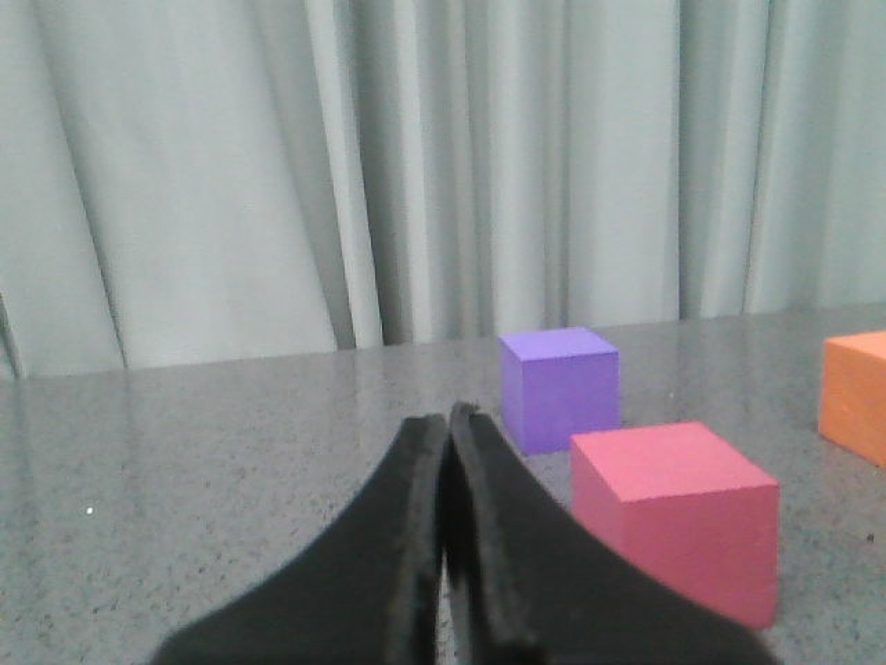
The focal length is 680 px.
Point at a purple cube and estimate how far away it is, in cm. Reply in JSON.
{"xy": [558, 373], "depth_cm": 40.6}
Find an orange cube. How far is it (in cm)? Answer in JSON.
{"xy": [853, 373], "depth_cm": 38.5}
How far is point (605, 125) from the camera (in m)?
0.66
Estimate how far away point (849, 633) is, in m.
0.25
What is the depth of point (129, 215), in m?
0.62
